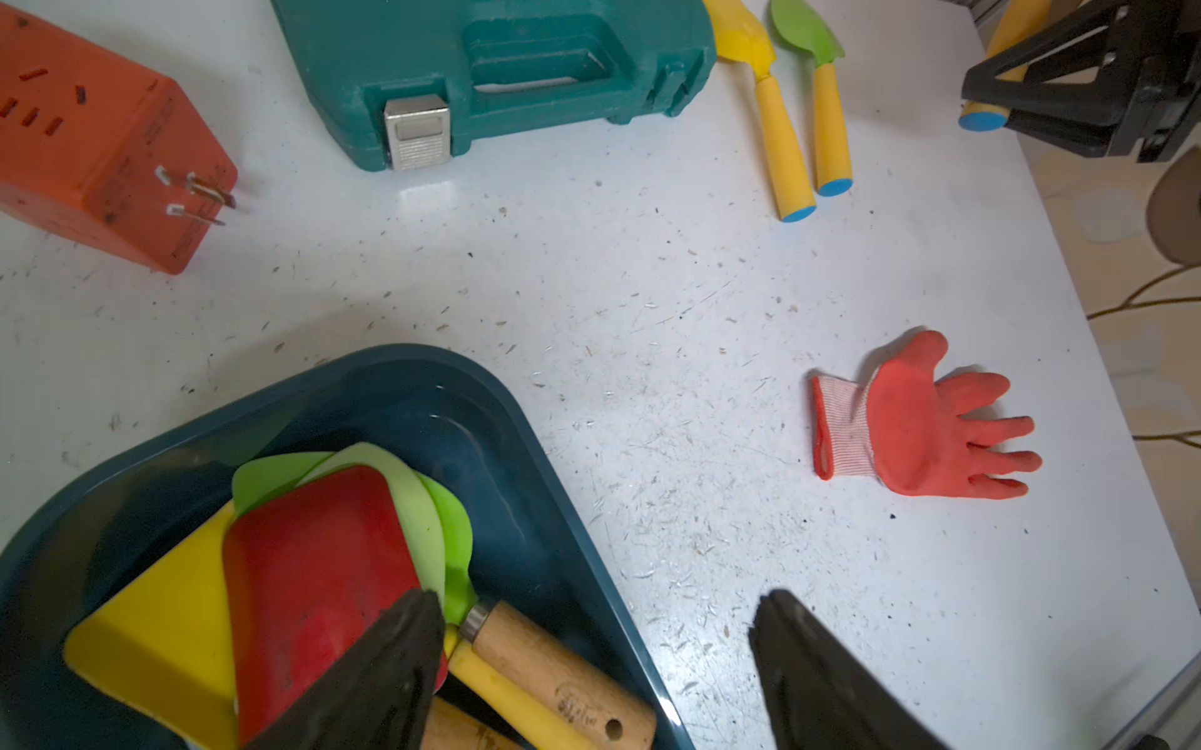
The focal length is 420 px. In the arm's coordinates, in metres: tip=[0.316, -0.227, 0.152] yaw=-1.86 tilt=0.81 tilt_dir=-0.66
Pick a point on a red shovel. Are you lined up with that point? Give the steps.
Red shovel: at (319, 572)
Going straight down, the gripper lands at: (507, 546)
Offset right in the picture ≈ -0.077 m
Offset up in the picture ≈ -0.002 m
Picture right, in the arm's axes = (cos(yaw), sin(yaw)) = (cos(-1.86), sin(-1.86)) = (-0.285, -0.958)
Picture up, in the arm's axes = (-sin(yaw), cos(yaw)) = (0.958, -0.285)
Move = offset right × picture right + offset up × picture up = -0.077 × (-0.285, -0.958) + (-0.002) × (0.958, -0.285) = (0.020, 0.074) m
Goal = tip + move = (0.316, -0.227) + (0.020, 0.074) = (0.336, -0.153) m
Length of the move = √(0.020² + 0.074²) = 0.077 m
Lined up (within 0.02 m)? 0.077 ≥ 0.02, so no
